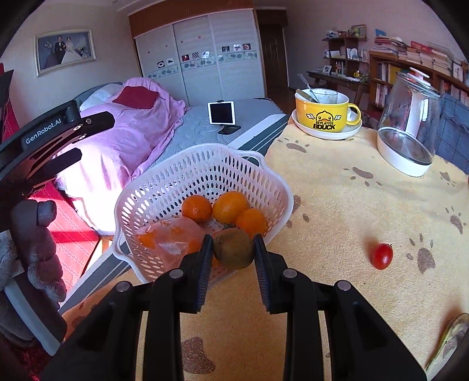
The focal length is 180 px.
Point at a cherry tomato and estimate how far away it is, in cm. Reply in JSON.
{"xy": [381, 258], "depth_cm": 13.4}
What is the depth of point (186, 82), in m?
2.965
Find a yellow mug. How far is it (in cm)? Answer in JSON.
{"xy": [324, 117], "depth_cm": 32.3}
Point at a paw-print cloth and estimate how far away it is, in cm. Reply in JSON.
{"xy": [354, 202], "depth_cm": 21.4}
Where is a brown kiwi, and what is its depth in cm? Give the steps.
Pixel: (233, 248)
Edge pixels: (233, 227), (233, 270)
Size in pixels = 270 - 227 = 43 px
Physical size ≈ 2.8 cm
Distance = focal length × physical size / size in pixels = 180 × 2.8 / 43 = 11.7 cm
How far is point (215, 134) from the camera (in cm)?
127.9
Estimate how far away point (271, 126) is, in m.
0.463
